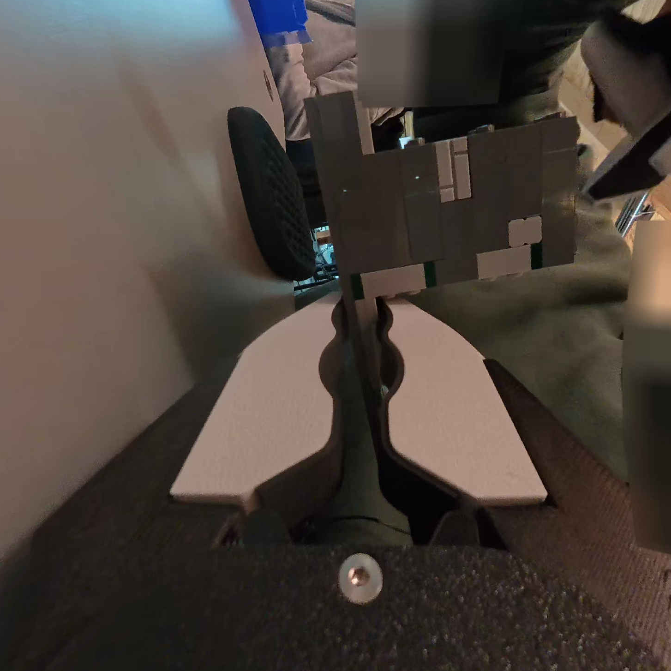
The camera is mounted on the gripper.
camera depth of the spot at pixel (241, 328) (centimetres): 20
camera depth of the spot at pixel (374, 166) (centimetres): 10
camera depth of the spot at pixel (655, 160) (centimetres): 9
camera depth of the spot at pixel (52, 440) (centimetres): 8
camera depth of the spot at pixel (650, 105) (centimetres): 13
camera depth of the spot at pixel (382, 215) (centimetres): 11
